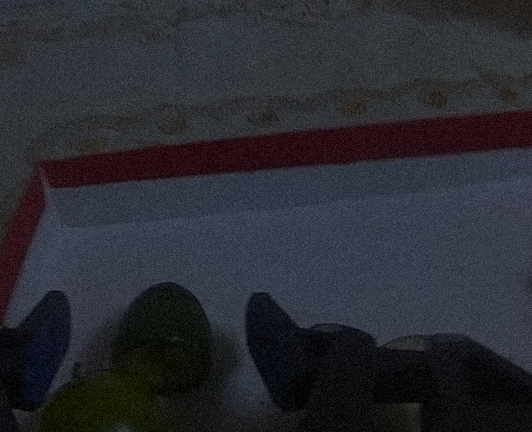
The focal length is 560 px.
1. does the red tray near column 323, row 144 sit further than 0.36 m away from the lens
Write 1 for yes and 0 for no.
0
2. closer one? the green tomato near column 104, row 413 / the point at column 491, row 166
The green tomato near column 104, row 413.
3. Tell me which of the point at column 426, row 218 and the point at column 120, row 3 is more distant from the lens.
The point at column 120, row 3.
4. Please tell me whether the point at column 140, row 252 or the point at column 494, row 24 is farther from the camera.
The point at column 494, row 24.
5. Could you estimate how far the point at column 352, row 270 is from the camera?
About 0.209 m.
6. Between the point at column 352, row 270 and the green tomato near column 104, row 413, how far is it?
About 0.112 m.
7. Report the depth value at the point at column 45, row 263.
About 0.210 m.
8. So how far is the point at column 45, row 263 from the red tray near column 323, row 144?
About 0.124 m.
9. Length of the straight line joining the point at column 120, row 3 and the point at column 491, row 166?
About 0.408 m.
